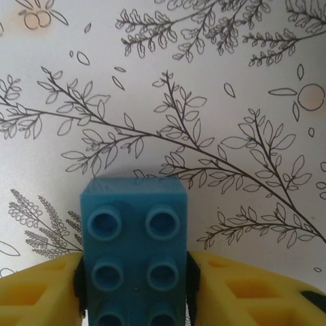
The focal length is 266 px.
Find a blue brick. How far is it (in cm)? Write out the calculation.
Location: (135, 232)
Edge pixels: (84, 252), (186, 252)
Apparent size = 186 - 84 = 102 px
Actual size: about 3.1 cm
Distance = focal length * actual size / apparent size = 266 * 3.1 / 102 = 8.1 cm
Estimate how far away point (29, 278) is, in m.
0.07
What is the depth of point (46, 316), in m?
0.06
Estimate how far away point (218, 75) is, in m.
0.09
